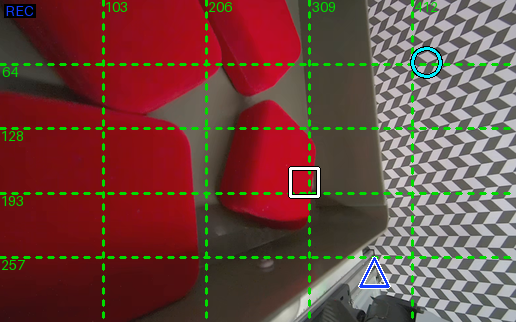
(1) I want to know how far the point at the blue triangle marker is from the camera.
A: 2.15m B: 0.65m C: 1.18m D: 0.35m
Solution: B
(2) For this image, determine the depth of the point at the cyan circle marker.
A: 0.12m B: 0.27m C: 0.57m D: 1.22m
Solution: C
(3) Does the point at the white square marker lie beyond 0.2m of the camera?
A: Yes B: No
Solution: B
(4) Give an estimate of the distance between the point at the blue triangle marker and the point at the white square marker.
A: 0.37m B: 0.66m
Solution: B
